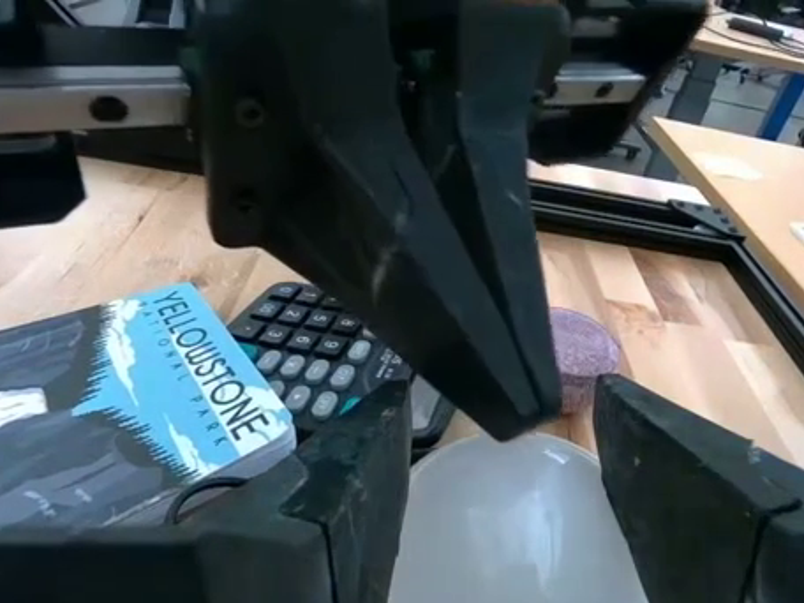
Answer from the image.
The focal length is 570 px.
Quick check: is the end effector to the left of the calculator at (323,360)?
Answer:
no
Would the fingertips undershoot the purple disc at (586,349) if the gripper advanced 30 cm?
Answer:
no
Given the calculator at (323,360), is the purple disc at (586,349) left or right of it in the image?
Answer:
right
